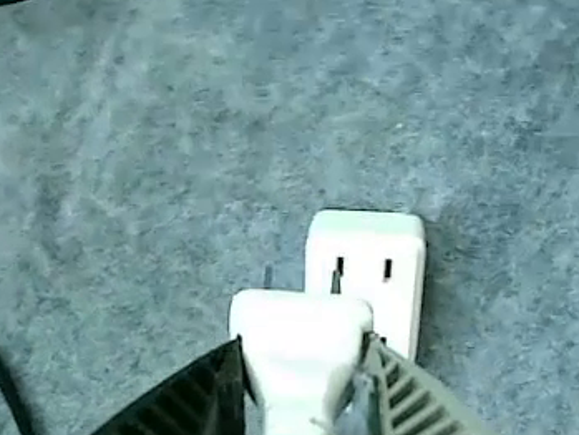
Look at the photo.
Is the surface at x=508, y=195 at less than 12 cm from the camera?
no

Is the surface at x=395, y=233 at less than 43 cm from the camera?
yes

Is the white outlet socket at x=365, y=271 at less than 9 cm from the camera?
no

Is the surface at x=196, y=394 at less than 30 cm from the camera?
yes

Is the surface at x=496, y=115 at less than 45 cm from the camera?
yes

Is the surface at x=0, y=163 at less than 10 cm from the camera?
no

